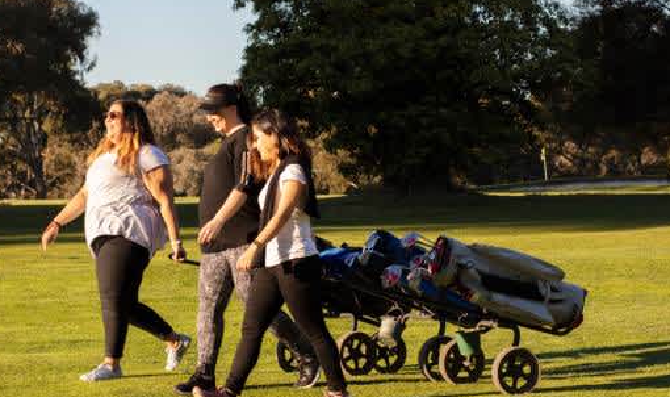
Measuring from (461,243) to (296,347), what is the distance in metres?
1.49

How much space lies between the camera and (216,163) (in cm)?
1115

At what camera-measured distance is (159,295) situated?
890 inches

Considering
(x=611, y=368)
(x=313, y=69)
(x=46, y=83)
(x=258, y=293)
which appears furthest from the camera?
(x=46, y=83)

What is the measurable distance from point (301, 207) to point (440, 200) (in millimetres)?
45057

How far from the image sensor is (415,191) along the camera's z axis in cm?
5620

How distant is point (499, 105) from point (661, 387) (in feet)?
149

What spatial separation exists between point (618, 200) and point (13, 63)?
2949cm

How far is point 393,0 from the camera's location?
54334mm

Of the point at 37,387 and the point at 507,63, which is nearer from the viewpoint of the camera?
the point at 37,387

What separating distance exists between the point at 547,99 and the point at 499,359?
1964 inches

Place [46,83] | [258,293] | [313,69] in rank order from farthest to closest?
[46,83], [313,69], [258,293]

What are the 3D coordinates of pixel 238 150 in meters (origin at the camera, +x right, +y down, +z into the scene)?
(-0.70, -0.35, 11.05)

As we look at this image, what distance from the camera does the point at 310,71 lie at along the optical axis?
178 ft

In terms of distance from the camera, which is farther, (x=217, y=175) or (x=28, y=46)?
(x=28, y=46)

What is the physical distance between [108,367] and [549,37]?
1823 inches

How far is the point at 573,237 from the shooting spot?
35933 mm

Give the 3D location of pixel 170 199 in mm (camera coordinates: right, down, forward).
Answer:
(-1256, 5, 11637)

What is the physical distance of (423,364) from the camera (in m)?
12.0

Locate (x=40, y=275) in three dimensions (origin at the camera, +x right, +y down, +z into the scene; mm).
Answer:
(-4817, 1255, 24999)

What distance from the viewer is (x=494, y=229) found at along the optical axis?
41178mm

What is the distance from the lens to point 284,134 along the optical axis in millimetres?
10264

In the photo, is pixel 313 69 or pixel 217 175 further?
pixel 313 69
